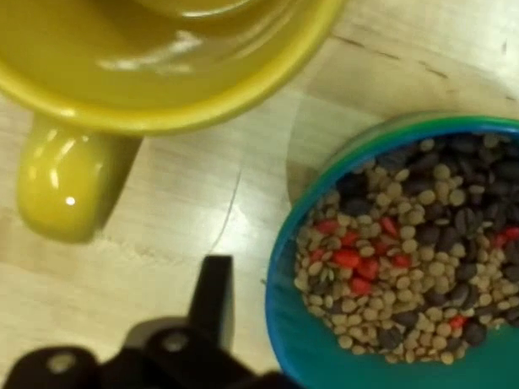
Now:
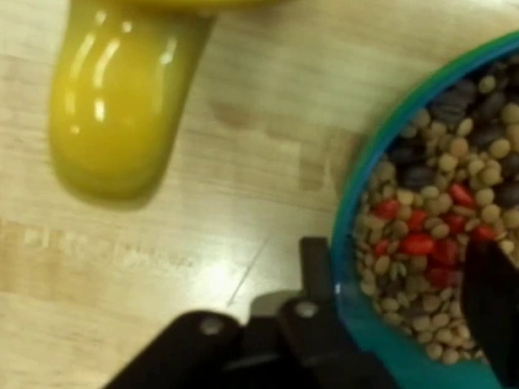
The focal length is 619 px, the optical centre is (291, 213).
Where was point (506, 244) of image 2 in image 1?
[418, 272]
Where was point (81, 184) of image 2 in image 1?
[39, 229]
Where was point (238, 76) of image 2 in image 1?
hidden
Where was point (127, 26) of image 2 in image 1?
[73, 138]
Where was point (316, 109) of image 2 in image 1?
[263, 141]
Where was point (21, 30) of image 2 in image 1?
hidden
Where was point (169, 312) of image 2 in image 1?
[133, 291]
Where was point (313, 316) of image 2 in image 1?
on the gripper
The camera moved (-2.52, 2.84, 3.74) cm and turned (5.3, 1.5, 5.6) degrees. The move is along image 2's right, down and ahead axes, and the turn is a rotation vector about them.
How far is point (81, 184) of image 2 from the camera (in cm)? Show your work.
In image 1: (39, 229)
Lens distortion: small
Without the rotation = (39, 229) rotated by (-5.3, -1.5, -5.6) degrees = (23, 313)
Disparity in y = 313 − 184 = 129 px
Pixels from centre = 313 − 213 = 100 px
Depth = (focal length × move down − pixels from centre × move ahead) / disparity = (619 × 2.84 − 100 × 3.74) / 129 = (1757.96 − 374) / 129 = 1383.96 / 129 = 10.7 cm
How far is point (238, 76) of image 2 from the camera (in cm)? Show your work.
In image 1: hidden, so can't triangulate
Depth ≈ 18.8 cm
